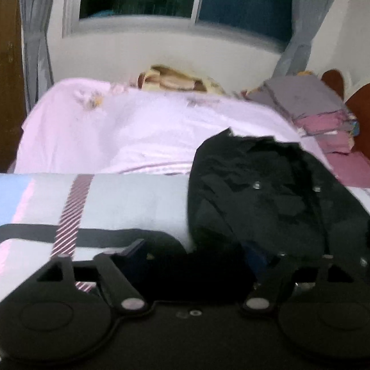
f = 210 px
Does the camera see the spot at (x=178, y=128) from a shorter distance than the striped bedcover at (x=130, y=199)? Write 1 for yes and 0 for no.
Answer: 0
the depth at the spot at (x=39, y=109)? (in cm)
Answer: Approximately 54.1 centimeters.
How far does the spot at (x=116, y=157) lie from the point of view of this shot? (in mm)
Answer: Approximately 359 millimeters.
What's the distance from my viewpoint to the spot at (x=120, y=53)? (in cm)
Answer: Approximately 109.6 centimeters.
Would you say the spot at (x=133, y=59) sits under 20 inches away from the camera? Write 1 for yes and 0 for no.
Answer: 0
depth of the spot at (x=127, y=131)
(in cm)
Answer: Approximately 39.1 centimeters.
